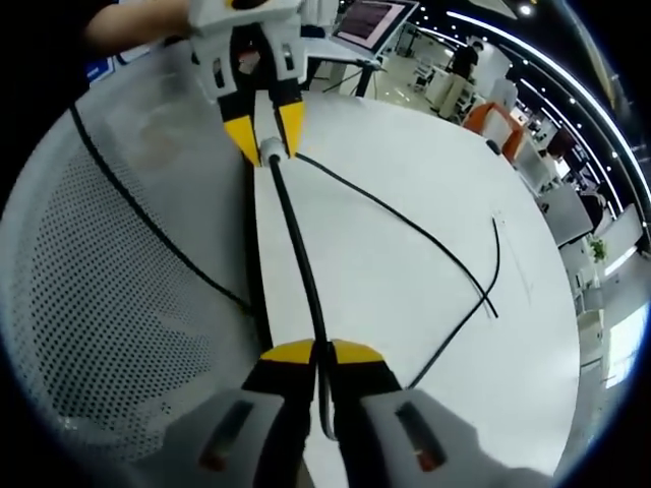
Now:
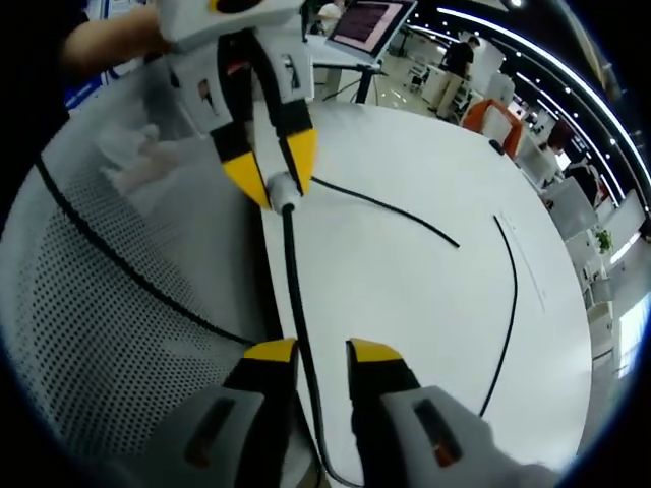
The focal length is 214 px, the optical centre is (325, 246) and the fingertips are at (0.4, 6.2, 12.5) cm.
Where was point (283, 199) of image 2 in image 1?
[270, 152]
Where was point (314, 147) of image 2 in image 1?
[302, 116]
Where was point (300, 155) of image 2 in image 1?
[289, 121]
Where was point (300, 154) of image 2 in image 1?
[289, 120]
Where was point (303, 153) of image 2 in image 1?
[292, 119]
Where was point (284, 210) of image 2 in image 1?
[270, 161]
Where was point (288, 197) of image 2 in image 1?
[275, 151]
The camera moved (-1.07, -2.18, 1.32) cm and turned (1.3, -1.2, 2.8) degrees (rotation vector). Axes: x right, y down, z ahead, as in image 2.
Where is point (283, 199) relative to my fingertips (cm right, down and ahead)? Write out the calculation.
In image 1: (270, 152)
Lens distortion: too large to triangulate
Depth by eye ~ 13.5 cm
Right of the camera = (x - centre x) * depth / focal length = (283 - 325) * 13.5 / 214 = -2.6 cm
Down from the camera = (y - centre y) * depth / focal length = (199 - 246) * 13.5 / 214 = -3.0 cm
From the fingertips = (right, down, depth) - fingertips = (-2.6, -3.0, 13.5) - (0.4, 6.2, 12.5) = (-3.0, -9.2, 1.0) cm
Between the fingers? no
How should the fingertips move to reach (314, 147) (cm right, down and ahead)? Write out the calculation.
In image 1: (302, 116)
Lens distortion: too large to triangulate
Depth by eye ~ 14.0 cm
Right of the camera ~ -0.7 cm
Down from the camera ~ -6.9 cm
From the fingertips = (right, down, depth) - fingertips = (-0.7, -6.9, 14.0) - (0.4, 6.2, 12.5) = (-1.1, -13.1, 1.5) cm
Between the fingers? no
